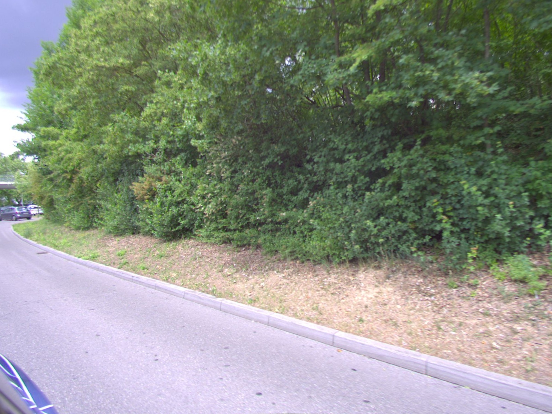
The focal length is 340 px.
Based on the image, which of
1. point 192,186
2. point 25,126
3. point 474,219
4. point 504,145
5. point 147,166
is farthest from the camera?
point 25,126

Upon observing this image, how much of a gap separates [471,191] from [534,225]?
76cm

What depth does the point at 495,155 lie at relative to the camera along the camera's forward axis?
13.1ft

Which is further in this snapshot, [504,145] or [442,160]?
[442,160]

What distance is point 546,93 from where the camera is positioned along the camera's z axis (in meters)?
3.61

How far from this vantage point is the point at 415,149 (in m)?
4.54

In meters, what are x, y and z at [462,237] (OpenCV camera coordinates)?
(2.26, 0.36, 4.08)

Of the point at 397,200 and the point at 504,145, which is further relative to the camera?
the point at 397,200

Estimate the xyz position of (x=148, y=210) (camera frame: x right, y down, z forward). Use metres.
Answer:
(-3.62, 0.10, 9.95)

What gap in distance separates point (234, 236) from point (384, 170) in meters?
3.89

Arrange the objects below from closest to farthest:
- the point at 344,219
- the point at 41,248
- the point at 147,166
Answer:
the point at 344,219 → the point at 147,166 → the point at 41,248

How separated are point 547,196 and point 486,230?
0.74m

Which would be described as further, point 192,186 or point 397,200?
point 192,186

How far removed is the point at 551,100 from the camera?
345 centimetres

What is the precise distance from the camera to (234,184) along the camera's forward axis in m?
7.64

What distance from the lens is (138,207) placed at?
35.5ft

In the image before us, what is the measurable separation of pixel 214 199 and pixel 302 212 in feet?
6.61

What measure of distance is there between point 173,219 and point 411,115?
21.3 ft

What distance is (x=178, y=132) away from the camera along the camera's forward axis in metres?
8.74

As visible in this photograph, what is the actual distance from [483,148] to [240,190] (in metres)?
4.51

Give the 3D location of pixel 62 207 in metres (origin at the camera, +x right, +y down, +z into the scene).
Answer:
(-11.88, 0.05, 19.71)

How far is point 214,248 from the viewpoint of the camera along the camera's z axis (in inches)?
316

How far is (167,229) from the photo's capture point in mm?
9049
